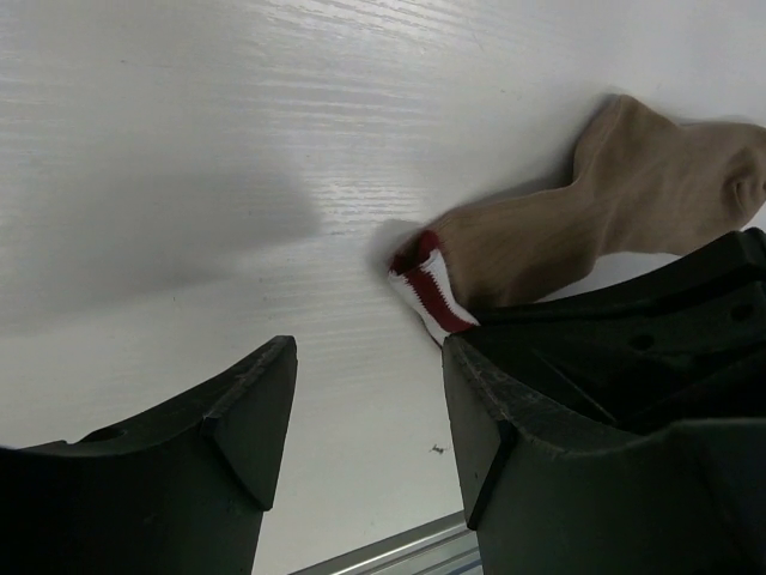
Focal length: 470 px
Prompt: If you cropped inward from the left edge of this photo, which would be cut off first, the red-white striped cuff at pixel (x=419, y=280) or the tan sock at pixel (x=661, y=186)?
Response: the red-white striped cuff

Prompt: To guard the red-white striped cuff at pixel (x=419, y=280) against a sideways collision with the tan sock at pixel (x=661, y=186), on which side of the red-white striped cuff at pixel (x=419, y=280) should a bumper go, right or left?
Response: right

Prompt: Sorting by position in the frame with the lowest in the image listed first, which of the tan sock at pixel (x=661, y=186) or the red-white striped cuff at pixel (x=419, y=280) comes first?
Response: the red-white striped cuff

